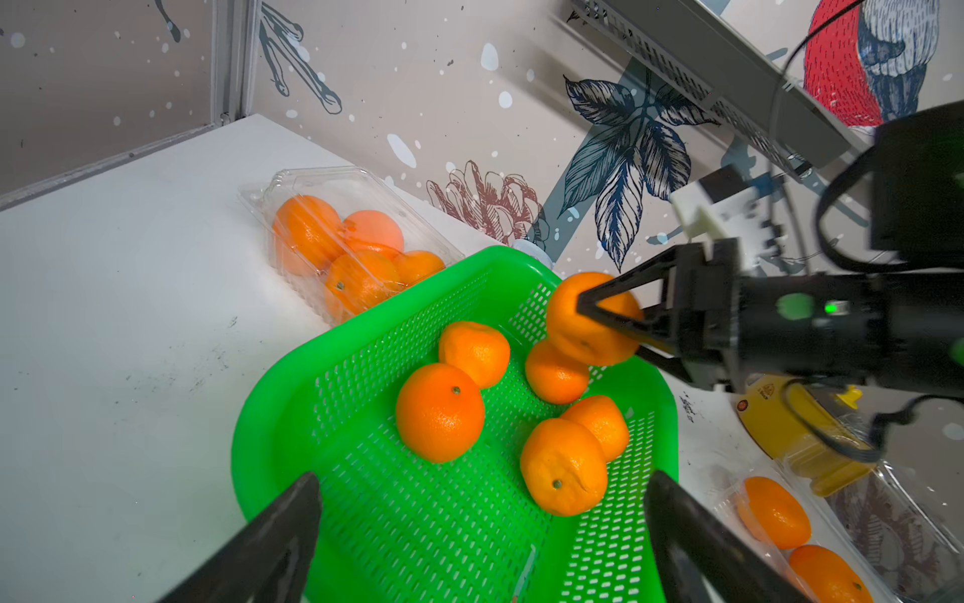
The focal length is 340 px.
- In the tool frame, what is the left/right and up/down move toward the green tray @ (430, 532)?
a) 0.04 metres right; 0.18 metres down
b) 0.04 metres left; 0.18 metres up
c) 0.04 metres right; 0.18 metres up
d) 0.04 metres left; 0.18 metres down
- d) 0.04 metres left; 0.18 metres down
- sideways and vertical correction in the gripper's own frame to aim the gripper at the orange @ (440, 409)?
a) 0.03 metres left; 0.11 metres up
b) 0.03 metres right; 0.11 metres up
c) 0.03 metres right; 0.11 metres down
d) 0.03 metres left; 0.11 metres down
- d) 0.03 metres left; 0.11 metres down
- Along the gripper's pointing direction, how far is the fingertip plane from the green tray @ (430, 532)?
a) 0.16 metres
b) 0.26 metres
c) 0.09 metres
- c) 0.09 metres
